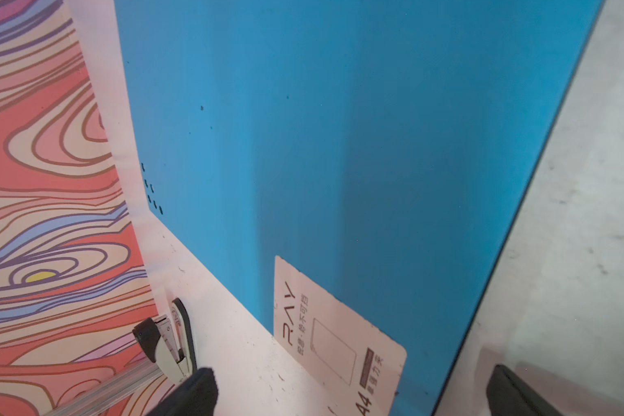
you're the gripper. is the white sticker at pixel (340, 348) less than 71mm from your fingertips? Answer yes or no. yes
